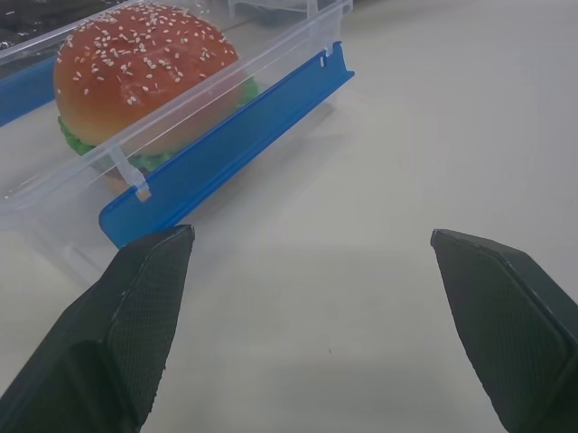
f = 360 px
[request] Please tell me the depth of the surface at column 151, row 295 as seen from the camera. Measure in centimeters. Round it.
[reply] Roughly 7 centimeters from the viewpoint.
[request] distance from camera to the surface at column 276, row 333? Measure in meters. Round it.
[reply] Maybe 0.14 meters.
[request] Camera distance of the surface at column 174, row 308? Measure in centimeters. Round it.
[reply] 8 centimeters or so.
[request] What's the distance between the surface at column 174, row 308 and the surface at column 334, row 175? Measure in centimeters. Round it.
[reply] They're about 13 centimeters apart.
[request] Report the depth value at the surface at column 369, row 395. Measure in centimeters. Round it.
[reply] Looks like 12 centimeters.
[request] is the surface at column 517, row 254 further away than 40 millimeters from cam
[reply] yes
